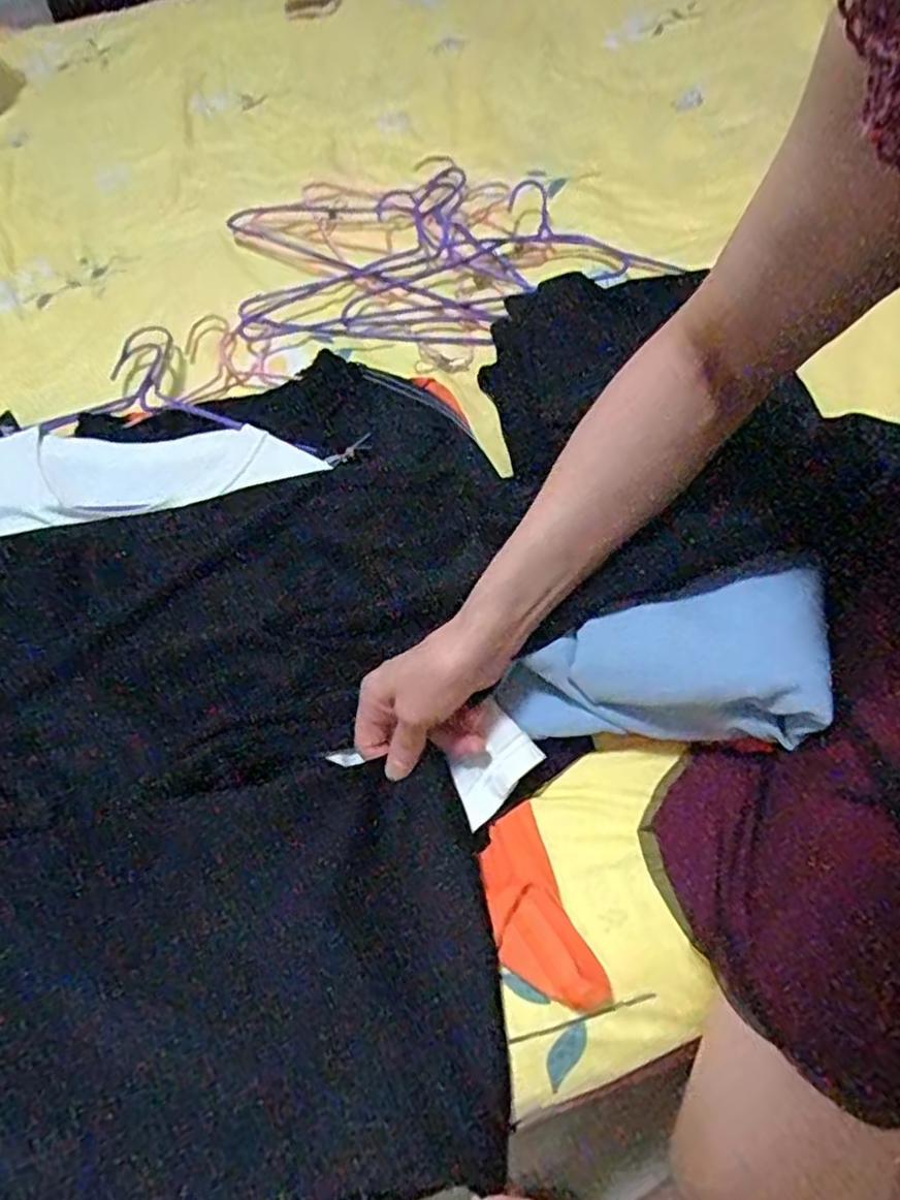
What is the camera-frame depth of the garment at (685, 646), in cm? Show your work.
Opposite edges: (501, 708), (829, 648)
Actual span parallel to the image plane ≈ 21.1 cm
Span in pixels = √((829 − 501)² + (708 − 648)²) = 333 px
Focal length ≈ 720 px
Depth = focal length × actual span ÷ span in pixels = 720 × 21.1 ÷ 333 = 45.6 cm
